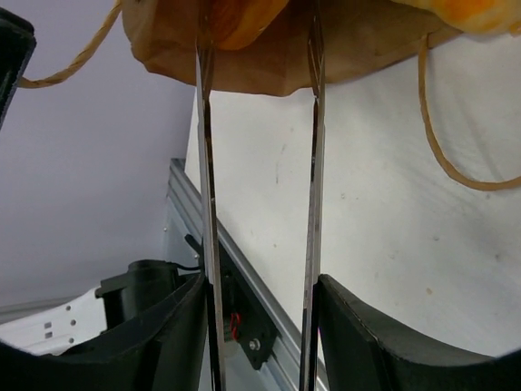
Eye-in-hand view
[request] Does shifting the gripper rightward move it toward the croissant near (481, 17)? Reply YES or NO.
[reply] YES
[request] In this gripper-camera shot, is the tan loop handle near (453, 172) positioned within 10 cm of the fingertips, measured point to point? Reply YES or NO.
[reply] NO
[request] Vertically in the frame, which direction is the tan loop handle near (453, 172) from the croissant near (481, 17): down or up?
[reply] down
